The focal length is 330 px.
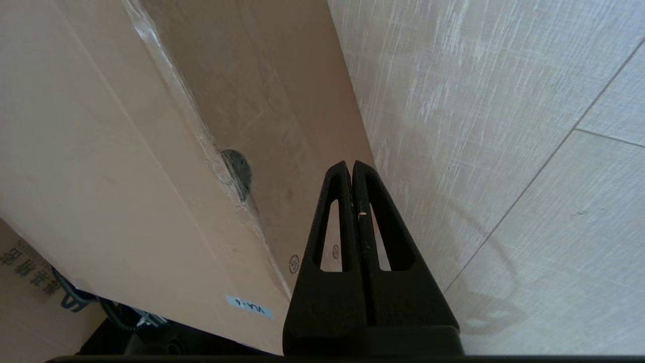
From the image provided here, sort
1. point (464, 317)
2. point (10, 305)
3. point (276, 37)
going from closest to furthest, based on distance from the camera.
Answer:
1. point (276, 37)
2. point (464, 317)
3. point (10, 305)

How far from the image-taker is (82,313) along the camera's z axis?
32.31 inches

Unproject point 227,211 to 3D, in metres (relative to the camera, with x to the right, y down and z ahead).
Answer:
(-0.047, 0.014, 0.155)

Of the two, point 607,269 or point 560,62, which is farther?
point 607,269

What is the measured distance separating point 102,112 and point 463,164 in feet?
0.803

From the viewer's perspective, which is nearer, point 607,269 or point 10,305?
point 607,269

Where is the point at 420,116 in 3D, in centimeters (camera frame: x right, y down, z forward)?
(7.3, -5.1, 24.7)

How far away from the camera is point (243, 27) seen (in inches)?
5.70

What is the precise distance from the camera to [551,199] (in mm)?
253

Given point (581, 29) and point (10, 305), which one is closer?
point (581, 29)

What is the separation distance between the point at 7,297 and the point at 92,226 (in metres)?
0.682

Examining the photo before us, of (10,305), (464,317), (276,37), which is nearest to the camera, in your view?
(276,37)

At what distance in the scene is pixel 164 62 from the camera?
11.6 centimetres

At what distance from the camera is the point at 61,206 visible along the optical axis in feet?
0.798

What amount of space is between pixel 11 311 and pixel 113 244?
2.312ft

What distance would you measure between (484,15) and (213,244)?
0.660 feet

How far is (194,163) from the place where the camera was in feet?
0.473

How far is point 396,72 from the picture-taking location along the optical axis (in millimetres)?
228

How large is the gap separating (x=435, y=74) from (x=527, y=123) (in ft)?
0.234

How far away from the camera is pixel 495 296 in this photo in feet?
1.167

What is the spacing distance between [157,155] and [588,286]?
37.2 cm

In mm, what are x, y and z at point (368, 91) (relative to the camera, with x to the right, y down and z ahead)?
(34, -70, 248)

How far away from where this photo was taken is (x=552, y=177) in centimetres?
24.1
